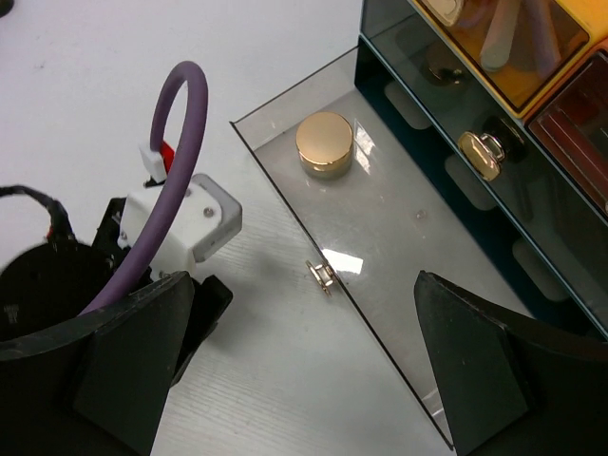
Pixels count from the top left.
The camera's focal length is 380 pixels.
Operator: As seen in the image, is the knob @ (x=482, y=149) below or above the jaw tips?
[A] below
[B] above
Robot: B
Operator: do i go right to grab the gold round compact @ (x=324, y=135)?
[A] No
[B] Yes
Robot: B
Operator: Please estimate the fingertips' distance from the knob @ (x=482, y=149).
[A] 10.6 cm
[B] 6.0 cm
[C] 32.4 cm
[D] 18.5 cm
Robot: D
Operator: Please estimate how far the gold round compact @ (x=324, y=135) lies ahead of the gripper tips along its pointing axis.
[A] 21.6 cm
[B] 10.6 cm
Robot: A
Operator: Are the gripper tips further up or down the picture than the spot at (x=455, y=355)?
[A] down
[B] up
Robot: B
